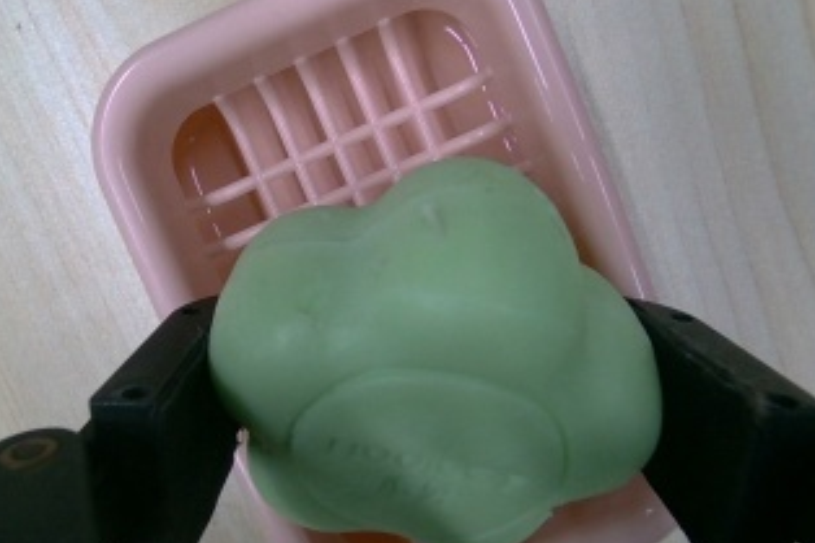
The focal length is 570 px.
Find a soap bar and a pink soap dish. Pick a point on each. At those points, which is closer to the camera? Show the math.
Soap bar: at (434, 372), depth ≈ 6.5 cm
Pink soap dish: at (346, 79), depth ≈ 11.5 cm
Compare the depths: 6.5 < 11.5
Closer to the camera: soap bar
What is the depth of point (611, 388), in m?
0.07
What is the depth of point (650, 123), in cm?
12.7
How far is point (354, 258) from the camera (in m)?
0.07
